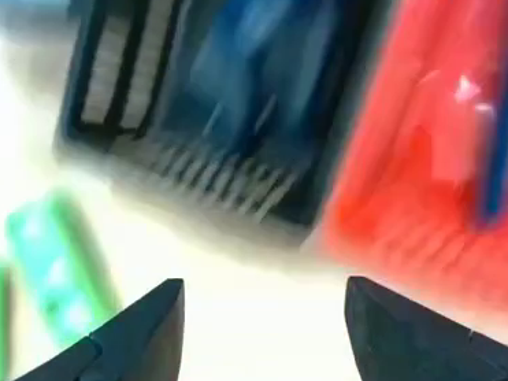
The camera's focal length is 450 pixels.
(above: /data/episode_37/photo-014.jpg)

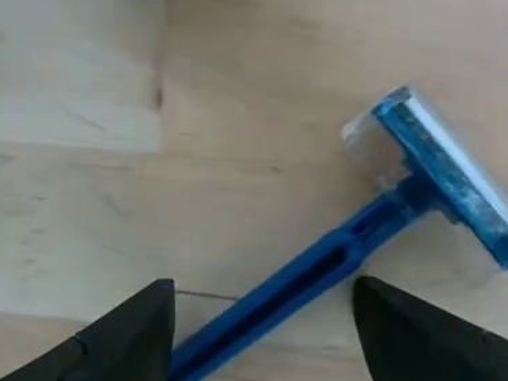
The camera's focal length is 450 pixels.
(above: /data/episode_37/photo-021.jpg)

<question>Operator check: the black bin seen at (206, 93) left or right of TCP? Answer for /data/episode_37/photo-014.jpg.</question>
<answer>Left</answer>
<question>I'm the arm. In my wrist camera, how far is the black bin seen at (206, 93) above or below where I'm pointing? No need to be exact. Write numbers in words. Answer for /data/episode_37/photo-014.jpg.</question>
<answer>Forty-one millimetres up</answer>
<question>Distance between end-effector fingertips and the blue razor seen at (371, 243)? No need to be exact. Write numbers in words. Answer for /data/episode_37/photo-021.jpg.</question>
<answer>Twenty-seven millimetres</answer>
